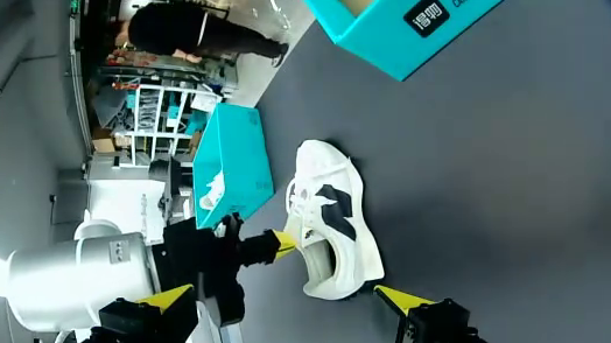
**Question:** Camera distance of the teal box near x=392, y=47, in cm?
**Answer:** 25.2 cm, roughly.

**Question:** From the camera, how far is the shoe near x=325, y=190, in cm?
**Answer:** Its depth is about 38.6 cm.

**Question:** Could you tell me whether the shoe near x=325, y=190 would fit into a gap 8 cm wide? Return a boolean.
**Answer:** False

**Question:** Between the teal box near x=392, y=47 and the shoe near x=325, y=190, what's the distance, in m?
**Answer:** Somewhere around 0.240 m.

